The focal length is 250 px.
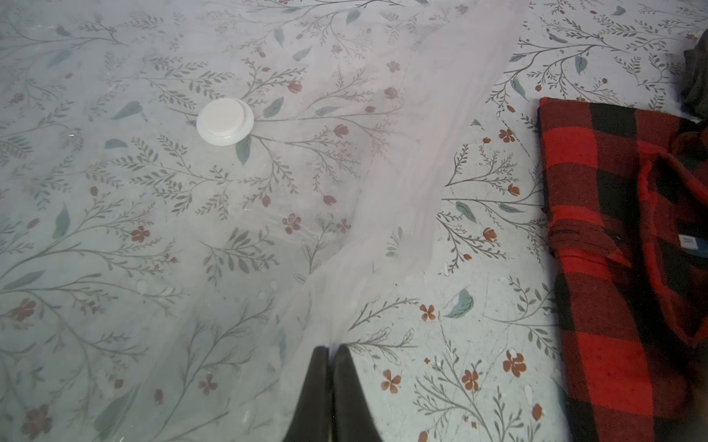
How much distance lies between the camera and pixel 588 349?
0.564 ft

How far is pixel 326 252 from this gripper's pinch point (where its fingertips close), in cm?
11.0

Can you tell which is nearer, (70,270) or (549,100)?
(70,270)

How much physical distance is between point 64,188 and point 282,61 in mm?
235

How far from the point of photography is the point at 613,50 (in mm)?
291

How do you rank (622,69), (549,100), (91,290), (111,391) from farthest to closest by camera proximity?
1. (622,69)
2. (549,100)
3. (91,290)
4. (111,391)

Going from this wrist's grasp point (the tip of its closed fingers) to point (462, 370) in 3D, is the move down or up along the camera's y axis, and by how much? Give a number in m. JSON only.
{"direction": "down", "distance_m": 0.050}

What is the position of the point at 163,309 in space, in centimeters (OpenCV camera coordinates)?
(-12.9, 6.4, 18.5)

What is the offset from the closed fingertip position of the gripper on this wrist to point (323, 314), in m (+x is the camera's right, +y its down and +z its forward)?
(-0.010, 0.017, 0.090)

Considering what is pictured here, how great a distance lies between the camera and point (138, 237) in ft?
0.670

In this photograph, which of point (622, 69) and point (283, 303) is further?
point (622, 69)

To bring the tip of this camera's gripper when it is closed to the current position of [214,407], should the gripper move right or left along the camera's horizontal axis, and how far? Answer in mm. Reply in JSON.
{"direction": "left", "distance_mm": 81}

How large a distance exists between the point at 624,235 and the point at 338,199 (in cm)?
23.3

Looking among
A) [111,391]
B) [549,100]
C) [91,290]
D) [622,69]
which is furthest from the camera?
[622,69]

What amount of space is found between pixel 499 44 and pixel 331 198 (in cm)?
27.5

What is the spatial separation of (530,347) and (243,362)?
0.207 meters

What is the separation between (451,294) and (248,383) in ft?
0.522

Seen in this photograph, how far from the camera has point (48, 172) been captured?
0.734 feet

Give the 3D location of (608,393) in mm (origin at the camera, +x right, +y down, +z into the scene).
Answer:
(179, 108, 163)

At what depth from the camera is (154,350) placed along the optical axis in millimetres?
176

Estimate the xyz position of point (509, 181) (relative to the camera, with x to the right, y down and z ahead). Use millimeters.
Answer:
(159, -32, 227)

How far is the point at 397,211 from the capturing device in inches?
8.48

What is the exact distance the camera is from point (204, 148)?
0.235 m

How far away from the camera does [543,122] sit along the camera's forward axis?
0.782 ft

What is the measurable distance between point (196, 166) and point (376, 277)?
0.186 meters

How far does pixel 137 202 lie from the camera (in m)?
0.215
